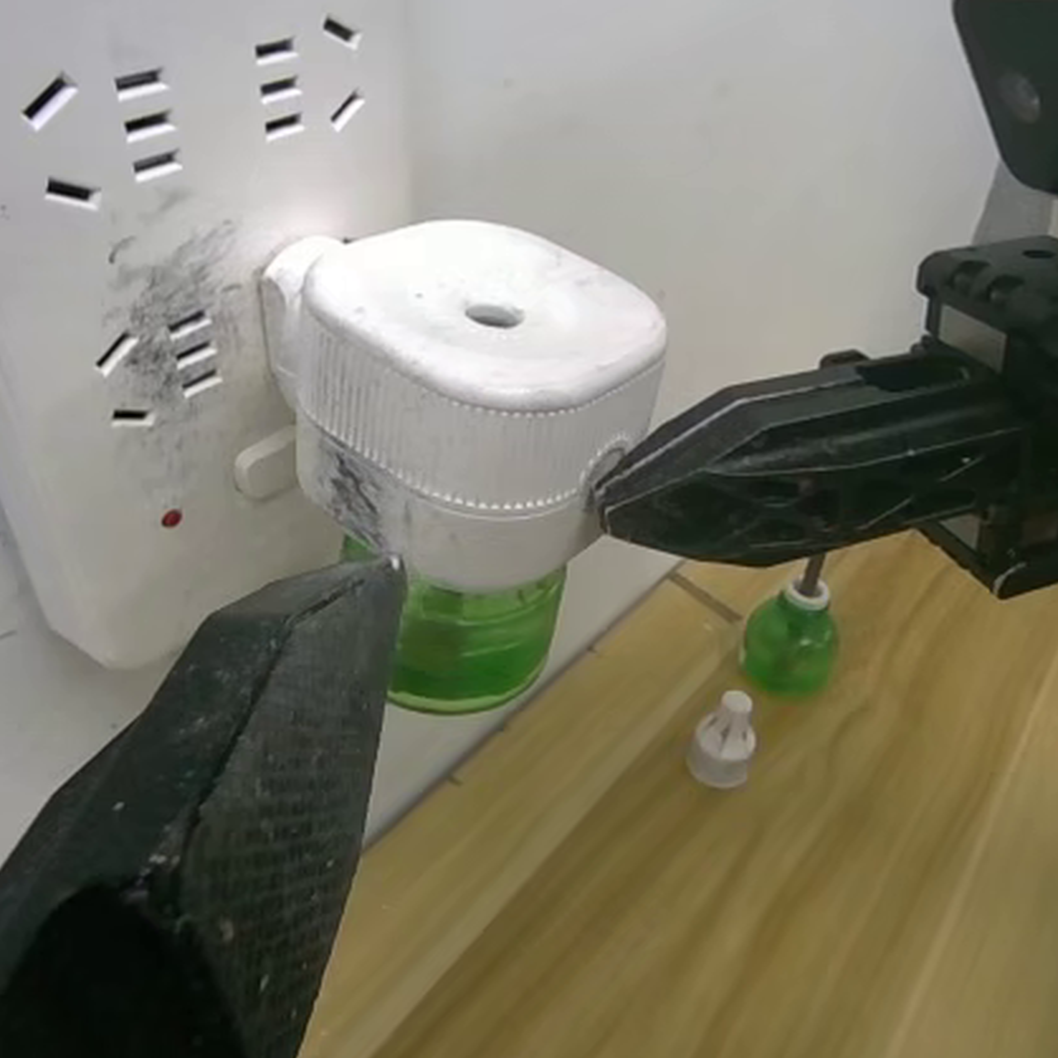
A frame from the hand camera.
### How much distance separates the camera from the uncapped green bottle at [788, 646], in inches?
17.0 in

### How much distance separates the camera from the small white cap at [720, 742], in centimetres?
39.4 cm

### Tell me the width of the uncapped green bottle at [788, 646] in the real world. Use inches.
1.6 in

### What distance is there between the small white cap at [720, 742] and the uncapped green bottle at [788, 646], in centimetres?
5.9 cm

